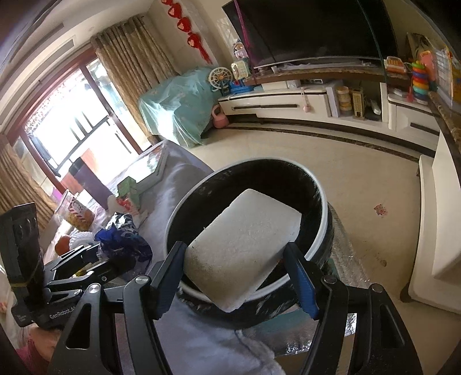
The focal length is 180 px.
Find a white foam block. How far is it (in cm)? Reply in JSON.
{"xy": [244, 245], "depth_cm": 10.3}
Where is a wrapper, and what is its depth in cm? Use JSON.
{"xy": [123, 245], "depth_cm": 16.5}
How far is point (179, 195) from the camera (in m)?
0.31
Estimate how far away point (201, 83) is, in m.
1.49
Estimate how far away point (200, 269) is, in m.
0.10
